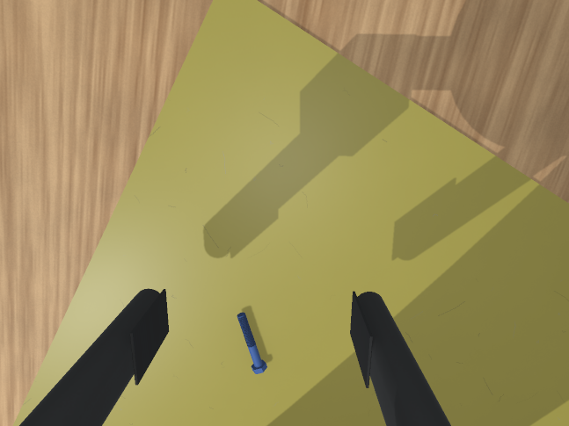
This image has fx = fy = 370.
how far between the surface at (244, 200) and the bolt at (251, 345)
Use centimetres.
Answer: roughly 8.2 cm
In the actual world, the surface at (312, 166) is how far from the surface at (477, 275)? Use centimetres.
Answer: roughly 10.9 cm
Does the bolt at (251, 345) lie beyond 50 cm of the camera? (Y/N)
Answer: N
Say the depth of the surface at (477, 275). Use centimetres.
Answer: roughly 20.0 cm
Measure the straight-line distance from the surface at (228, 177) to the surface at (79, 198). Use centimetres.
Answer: roughly 7.9 cm
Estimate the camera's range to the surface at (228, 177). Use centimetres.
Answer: roughly 18.7 cm
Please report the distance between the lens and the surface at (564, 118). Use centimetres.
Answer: roughly 18.0 cm
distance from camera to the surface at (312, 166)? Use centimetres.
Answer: roughly 18.6 cm
